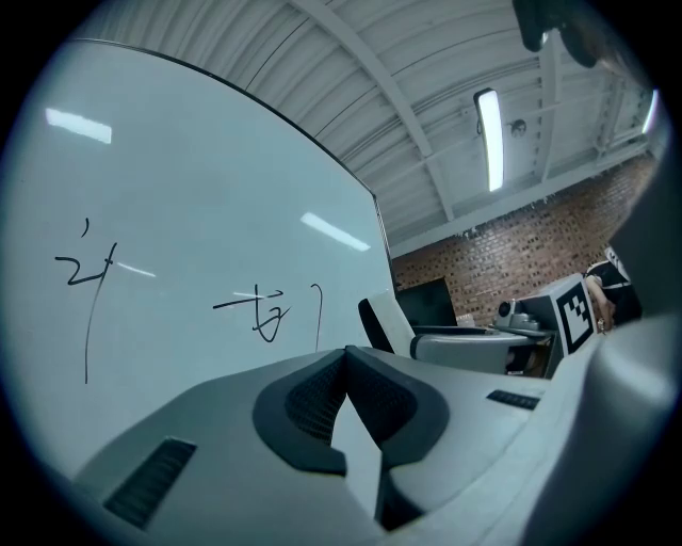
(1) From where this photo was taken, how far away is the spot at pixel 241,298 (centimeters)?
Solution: 12.6 centimeters.
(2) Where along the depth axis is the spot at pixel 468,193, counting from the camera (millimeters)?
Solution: 1552 millimeters.
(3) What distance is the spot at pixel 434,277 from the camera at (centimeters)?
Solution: 172.2 centimeters.
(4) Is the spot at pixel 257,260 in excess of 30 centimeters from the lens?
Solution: No.
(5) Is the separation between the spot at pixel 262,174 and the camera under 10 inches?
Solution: Yes.
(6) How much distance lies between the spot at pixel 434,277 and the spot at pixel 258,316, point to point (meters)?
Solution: 1.958 meters.
